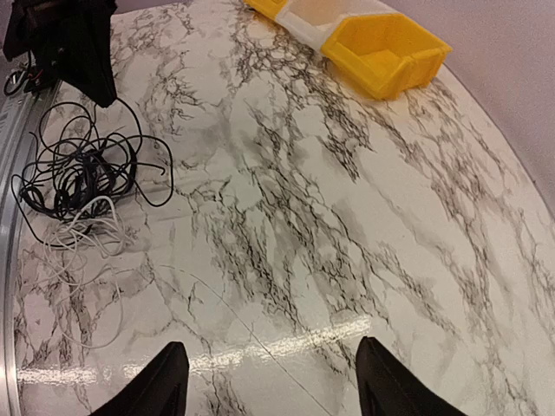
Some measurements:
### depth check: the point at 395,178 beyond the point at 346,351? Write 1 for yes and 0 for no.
1

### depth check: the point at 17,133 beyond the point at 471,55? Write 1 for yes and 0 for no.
0

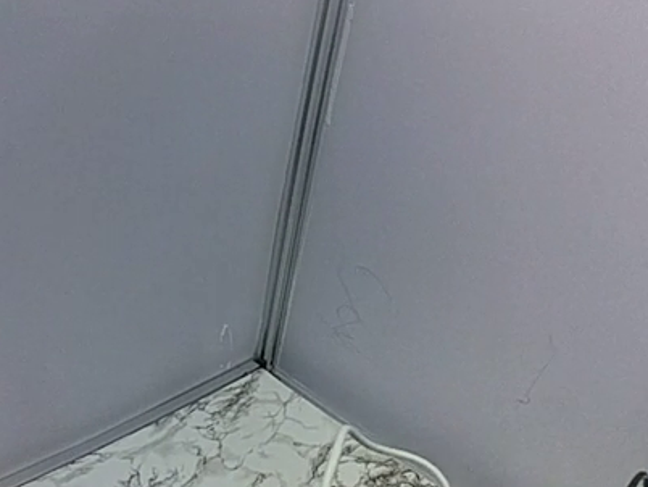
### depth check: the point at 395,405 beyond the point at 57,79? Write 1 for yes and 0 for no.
1

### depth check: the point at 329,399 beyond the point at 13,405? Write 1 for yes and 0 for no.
1

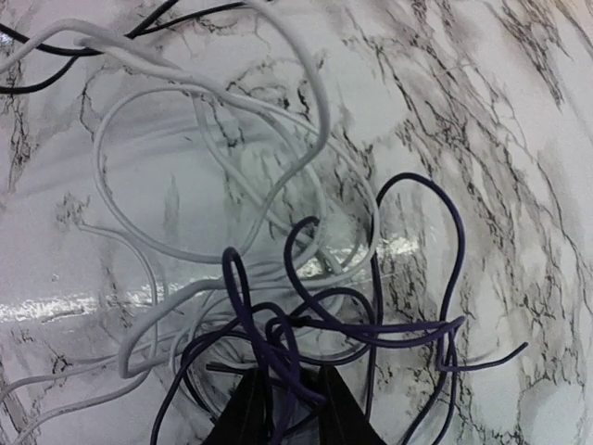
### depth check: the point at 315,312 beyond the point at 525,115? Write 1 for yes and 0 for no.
0

